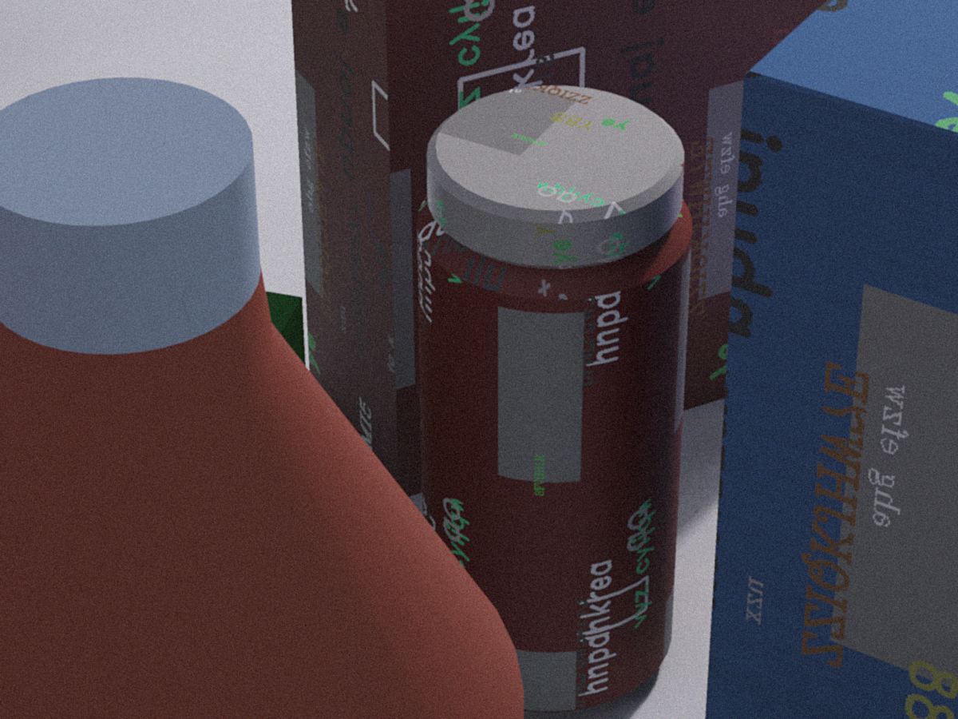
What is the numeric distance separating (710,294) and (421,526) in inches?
16.95

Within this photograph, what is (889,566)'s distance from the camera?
0.575m

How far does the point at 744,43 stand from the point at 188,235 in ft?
1.453

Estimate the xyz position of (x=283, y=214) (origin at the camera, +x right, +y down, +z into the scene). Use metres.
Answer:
(-0.061, -0.045, 0.853)

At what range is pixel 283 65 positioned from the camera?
0.929 meters

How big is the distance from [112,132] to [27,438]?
34mm

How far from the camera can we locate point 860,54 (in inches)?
21.08

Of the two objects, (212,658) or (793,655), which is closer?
(212,658)

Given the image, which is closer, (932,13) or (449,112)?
(932,13)

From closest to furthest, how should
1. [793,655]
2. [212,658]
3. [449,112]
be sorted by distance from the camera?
[212,658] → [793,655] → [449,112]

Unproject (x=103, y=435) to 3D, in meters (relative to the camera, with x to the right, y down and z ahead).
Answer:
(-0.040, 0.008, 0.289)

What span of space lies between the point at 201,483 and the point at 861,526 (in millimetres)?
303

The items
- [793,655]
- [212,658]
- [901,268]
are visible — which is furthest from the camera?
[793,655]

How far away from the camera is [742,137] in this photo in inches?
21.20

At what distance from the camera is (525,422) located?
24.02 inches

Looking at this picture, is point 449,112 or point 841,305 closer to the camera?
point 841,305

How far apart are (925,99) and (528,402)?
12.8cm

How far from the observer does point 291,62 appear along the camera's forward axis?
3.052ft

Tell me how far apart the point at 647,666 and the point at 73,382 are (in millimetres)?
396

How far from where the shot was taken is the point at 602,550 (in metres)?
0.633

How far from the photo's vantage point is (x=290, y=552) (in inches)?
11.73

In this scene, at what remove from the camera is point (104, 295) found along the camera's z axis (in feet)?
0.917

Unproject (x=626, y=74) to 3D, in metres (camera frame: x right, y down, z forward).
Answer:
(0.037, -0.072, 0.693)
